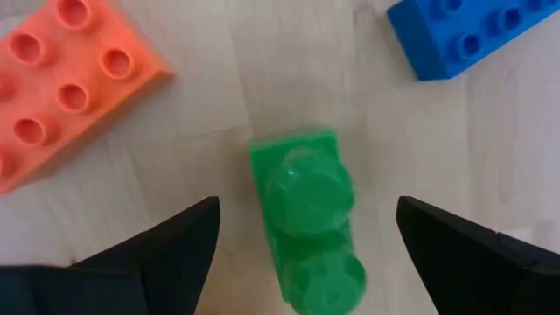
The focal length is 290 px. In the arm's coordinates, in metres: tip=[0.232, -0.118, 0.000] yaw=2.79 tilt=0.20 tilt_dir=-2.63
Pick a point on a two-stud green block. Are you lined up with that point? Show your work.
Two-stud green block: pixel (305, 210)
Spot straight below the gripper: (309, 207)
Gap right in the image ≈ -0.006 m
Gap up in the image ≈ 0.007 m
Image right, in the arm's axes = (cos(yaw), sin(yaw)) = (cos(2.79), sin(2.79)) = (-0.939, 0.344)
Image up, in the arm's axes = (-sin(yaw), cos(yaw)) = (-0.344, -0.939)
Move = gap right * image right + gap up * image up = -0.006 * (-0.939, 0.344) + 0.007 * (-0.344, -0.939) = (0.003, -0.009) m
Goal = tip + move = (0.232, -0.118) + (0.003, -0.009) = (0.235, -0.127) m
Distance to move = sqrt(0.003^2 + (-0.009)^2) = 0.009 m
Lined up (within 0.02 m)? 0.009 < 0.02, so yes
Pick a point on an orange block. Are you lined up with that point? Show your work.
Orange block: pixel (60, 83)
Spot straight below the gripper: (309, 207)
Gap right in the image ≈ -0.076 m
Gap up in the image ≈ 0.045 m
Image right, in the arm's axes = (cos(yaw), sin(yaw)) = (cos(2.79), sin(2.79)) = (-0.939, 0.344)
Image up, in the arm's axes = (-sin(yaw), cos(yaw)) = (-0.344, -0.939)
Move = gap right * image right + gap up * image up = -0.076 * (-0.939, 0.344) + 0.045 * (-0.344, -0.939) = (0.056, -0.068) m
Goal = tip + move = (0.232, -0.118) + (0.056, -0.068) = (0.288, -0.186) m
Distance to move = sqrt(0.056^2 + (-0.068)^2) = 0.088 m
Lined up (within 0.02 m)? 0.088 >= 0.02, so no
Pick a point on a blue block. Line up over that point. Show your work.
Blue block: pixel (459, 35)
Spot straight below the gripper: (309, 207)
Gap right in the image ≈ 0.050 m
Gap up in the image ≈ 0.062 m
Image right, in the arm's axes = (cos(yaw), sin(yaw)) = (cos(2.79), sin(2.79)) = (-0.939, 0.344)
Image up, in the arm's axes = (-sin(yaw), cos(yaw)) = (-0.344, -0.939)
Move = gap right * image right + gap up * image up = 0.050 * (-0.939, 0.344) + 0.062 * (-0.344, -0.939) = (-0.068, -0.041) m
Goal = tip + move = (0.232, -0.118) + (-0.068, -0.041) = (0.164, -0.159) m
Distance to move = sqrt((-0.068)^2 + (-0.041)^2) = 0.079 m
Lined up before moving (within 0.02 m)? 0.079 >= 0.02, so no
